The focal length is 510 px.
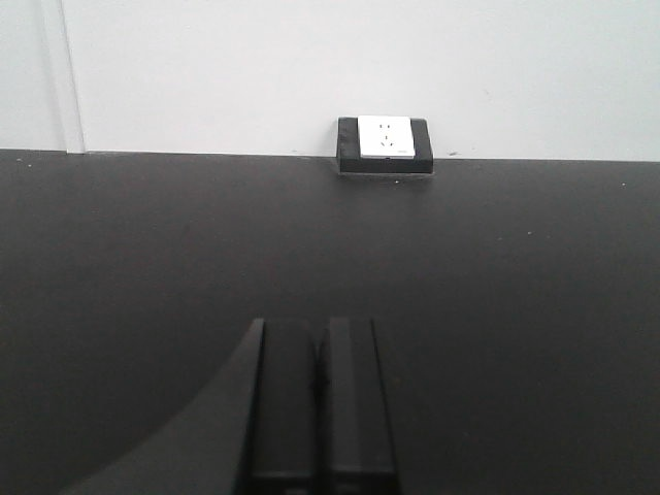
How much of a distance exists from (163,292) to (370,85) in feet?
1.694

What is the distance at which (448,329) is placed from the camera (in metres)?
0.426

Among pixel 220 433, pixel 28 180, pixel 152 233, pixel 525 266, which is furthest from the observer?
pixel 28 180

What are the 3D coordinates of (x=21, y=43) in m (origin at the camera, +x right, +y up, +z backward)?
(-0.457, 0.280, -0.793)

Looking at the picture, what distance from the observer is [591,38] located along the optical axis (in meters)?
0.804

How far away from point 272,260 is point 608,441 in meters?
0.323

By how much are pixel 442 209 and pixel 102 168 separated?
50.2 centimetres

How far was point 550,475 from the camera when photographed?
298mm

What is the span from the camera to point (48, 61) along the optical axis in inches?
31.61

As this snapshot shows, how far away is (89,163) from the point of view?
79.1cm

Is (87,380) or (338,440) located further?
(87,380)

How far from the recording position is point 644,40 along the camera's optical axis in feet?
2.640

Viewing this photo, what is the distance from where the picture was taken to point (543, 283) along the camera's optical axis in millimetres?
502

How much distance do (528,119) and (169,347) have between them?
710mm

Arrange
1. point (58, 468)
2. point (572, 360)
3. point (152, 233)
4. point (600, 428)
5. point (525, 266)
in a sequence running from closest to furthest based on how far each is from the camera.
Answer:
point (58, 468) → point (600, 428) → point (572, 360) → point (525, 266) → point (152, 233)

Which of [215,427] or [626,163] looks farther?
[626,163]

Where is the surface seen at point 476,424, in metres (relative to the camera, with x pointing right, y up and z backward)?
(0.103, -0.129, -0.333)

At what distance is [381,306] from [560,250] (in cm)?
24.6

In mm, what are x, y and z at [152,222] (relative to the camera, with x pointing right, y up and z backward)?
(-195, 3, -605)

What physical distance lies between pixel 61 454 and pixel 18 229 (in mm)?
355

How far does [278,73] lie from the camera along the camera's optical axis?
81.9cm

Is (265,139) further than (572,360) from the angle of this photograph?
Yes

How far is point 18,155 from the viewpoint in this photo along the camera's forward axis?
32.32 inches
